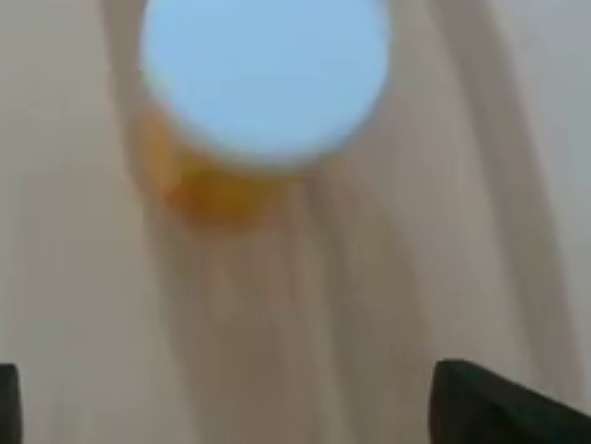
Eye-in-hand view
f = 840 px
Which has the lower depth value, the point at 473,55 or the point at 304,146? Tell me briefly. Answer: Going with the point at 304,146.
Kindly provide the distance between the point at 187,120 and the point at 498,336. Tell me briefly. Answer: Roughly 117 millimeters in a straight line.
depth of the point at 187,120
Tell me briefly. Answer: 157 millimeters from the camera.
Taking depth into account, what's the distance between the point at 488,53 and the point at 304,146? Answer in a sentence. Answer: It comes to 111 millimeters.
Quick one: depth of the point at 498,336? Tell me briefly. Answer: 233 millimeters, roughly.
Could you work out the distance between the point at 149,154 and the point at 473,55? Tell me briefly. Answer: Approximately 99 millimeters.
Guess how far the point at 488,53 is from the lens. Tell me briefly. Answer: Approximately 252 millimeters.
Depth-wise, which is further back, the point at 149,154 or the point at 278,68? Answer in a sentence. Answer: The point at 149,154 is further away.
